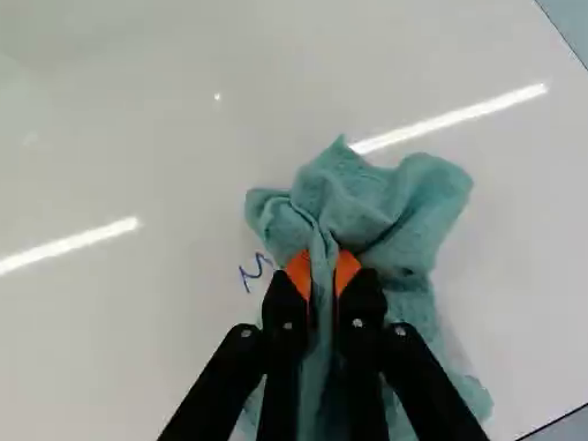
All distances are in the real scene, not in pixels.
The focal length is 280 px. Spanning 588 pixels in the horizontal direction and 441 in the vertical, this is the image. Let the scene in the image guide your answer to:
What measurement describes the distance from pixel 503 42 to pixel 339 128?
0.614 feet

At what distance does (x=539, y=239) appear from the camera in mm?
199

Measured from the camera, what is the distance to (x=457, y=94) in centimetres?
23.4

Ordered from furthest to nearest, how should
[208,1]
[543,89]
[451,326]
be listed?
1. [208,1]
2. [543,89]
3. [451,326]

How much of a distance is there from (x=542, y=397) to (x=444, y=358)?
7.7 centimetres

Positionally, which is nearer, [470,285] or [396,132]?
[470,285]

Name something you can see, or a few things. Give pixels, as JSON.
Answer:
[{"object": "green towel", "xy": [374, 203]}]

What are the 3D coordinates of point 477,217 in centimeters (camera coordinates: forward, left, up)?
(20.8, -14.8, 0.2)

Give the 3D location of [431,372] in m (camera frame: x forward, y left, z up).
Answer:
(0.102, -0.053, -0.058)

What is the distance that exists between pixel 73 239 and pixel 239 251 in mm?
135

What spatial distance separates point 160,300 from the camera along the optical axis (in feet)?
0.722

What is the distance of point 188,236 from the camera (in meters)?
0.230

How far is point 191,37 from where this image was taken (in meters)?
0.276

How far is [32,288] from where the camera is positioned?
23.1cm

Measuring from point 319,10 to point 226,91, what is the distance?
128 millimetres

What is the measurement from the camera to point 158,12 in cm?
28.8

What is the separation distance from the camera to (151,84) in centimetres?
26.7

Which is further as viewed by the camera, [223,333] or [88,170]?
[88,170]
